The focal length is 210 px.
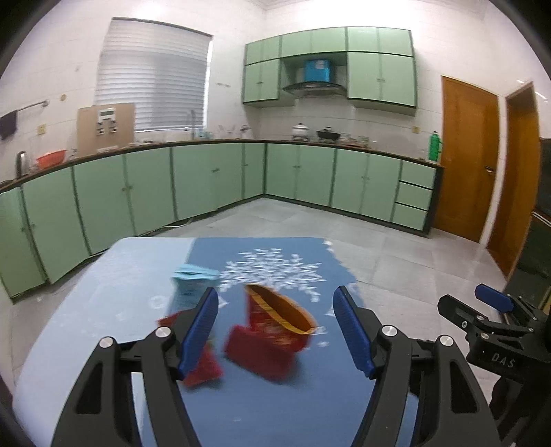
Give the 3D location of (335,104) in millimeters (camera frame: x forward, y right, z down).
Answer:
(2286, 787, -1688)

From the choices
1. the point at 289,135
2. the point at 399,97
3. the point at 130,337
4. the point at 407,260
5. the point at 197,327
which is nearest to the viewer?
the point at 197,327

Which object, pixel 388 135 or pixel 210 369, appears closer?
pixel 210 369

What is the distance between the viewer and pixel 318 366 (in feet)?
0.71

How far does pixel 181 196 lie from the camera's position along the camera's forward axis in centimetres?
173.4

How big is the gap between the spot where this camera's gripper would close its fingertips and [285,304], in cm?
10.0

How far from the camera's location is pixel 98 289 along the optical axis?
29.2cm

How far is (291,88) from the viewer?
211.3cm

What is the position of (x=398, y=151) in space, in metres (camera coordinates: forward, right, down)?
(2.078, 1.482, -0.994)

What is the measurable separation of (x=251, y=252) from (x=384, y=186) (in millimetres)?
1913

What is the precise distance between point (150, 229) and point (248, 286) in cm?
166.5

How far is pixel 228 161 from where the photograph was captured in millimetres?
2082

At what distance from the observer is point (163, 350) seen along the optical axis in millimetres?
62

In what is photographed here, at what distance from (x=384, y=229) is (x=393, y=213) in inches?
8.04

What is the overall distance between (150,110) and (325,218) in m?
2.16

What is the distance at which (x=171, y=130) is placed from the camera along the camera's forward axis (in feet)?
6.11

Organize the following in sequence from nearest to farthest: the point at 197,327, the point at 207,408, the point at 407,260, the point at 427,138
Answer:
the point at 197,327
the point at 207,408
the point at 407,260
the point at 427,138

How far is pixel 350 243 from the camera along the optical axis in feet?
5.38

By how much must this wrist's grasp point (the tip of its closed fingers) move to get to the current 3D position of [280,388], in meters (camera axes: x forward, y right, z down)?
(0.057, 0.006, 0.136)

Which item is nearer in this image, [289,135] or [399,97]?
[399,97]

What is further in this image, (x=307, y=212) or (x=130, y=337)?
(x=307, y=212)

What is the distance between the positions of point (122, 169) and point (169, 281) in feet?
4.51

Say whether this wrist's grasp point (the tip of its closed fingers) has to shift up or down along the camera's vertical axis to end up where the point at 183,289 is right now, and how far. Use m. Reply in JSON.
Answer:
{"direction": "down", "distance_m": 0.023}

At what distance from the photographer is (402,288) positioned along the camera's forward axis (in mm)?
1094

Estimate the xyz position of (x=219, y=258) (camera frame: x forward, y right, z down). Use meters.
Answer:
(0.437, -0.118, 0.051)

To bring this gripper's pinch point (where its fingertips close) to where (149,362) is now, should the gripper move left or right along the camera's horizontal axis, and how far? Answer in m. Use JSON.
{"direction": "left", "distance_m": 0.043}

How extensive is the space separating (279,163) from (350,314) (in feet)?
8.42
